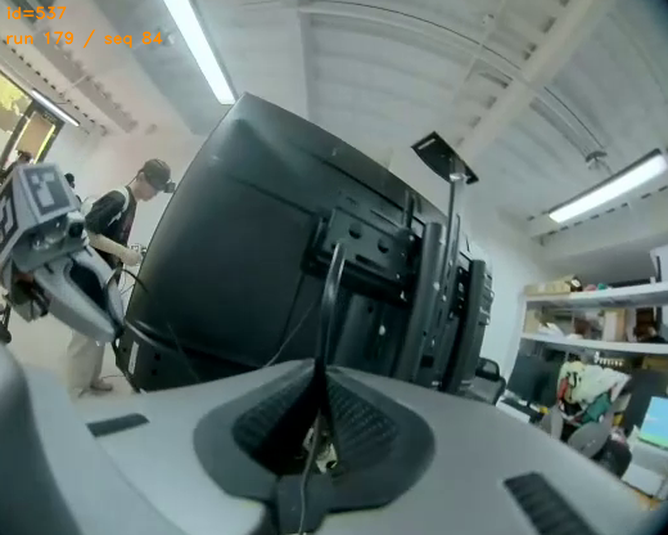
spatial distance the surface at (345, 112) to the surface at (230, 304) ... 1985 mm
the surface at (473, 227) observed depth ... 1946 mm
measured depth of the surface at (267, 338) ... 343 mm
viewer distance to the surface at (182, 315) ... 280 mm
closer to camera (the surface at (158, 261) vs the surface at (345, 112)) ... The surface at (158, 261)
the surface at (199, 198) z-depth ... 307 mm
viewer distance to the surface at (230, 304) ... 320 mm
